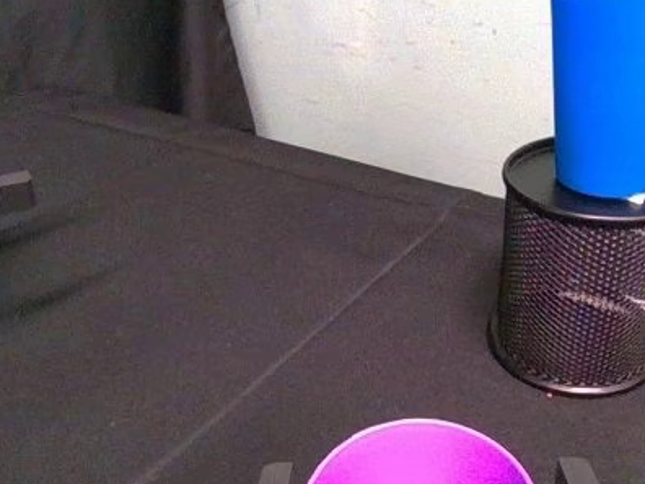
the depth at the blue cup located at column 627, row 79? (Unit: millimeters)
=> 228 millimeters.
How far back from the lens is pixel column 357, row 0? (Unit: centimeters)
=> 81.1 centimeters.
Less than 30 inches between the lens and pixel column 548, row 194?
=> Yes.
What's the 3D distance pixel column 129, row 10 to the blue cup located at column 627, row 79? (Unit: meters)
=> 0.753 meters.
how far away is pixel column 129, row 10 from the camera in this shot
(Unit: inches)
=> 33.5 inches.
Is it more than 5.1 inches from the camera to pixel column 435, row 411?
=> Yes.
